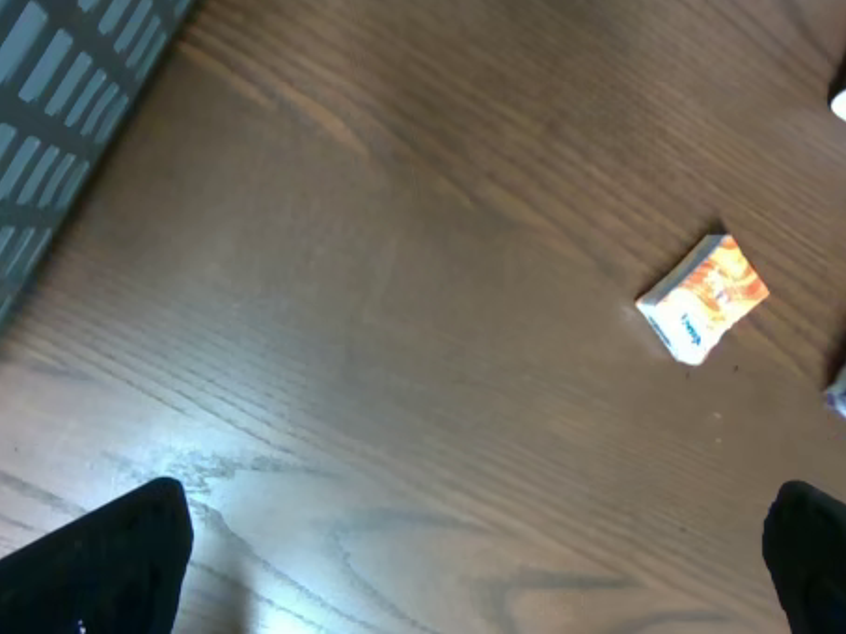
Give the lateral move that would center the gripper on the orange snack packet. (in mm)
right 151 mm
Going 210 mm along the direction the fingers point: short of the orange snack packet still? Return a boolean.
true
